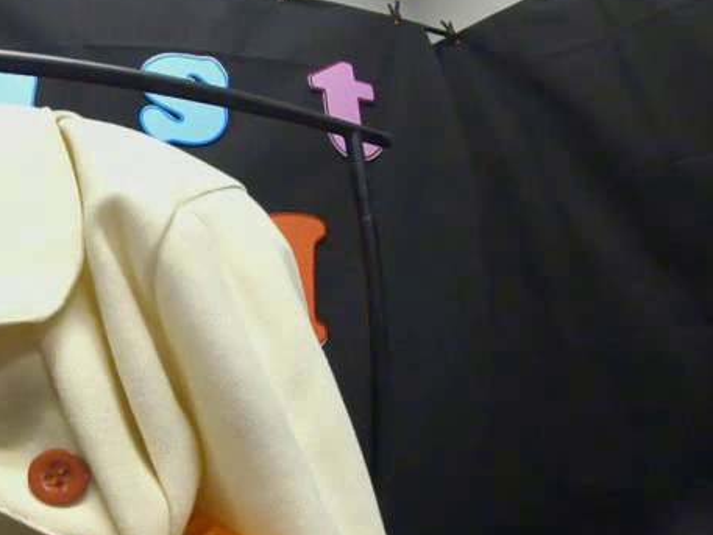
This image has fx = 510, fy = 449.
Depth estimate for point (89,437), please. Report lengths in meters.
=> roughly 0.10 m
i need the depth for point (475,11)
Report lengths in meters.
=> roughly 2.30 m
What distance separates point (406,116) from the camera in meters?
=> roughly 1.31 m
closer one? point (418,141) / point (437,7)
=> point (418,141)
5 m: is point (453,5) farther than that from the camera?
=> no
depth from camera for point (436,392)
Report lengths in meters.
=> roughly 1.21 m
